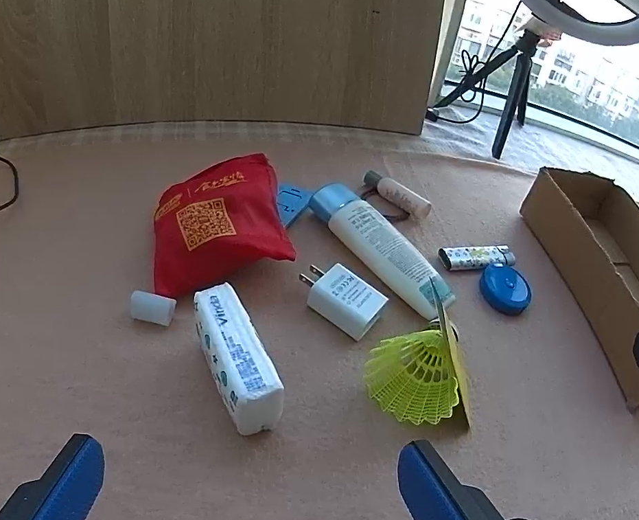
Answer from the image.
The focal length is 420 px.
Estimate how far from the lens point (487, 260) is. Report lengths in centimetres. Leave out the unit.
36.2
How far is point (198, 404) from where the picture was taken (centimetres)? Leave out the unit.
23.6
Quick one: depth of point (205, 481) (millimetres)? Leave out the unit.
205
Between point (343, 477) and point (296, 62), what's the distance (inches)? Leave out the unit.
16.6
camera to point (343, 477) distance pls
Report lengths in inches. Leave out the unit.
8.7
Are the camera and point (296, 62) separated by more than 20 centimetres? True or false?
true
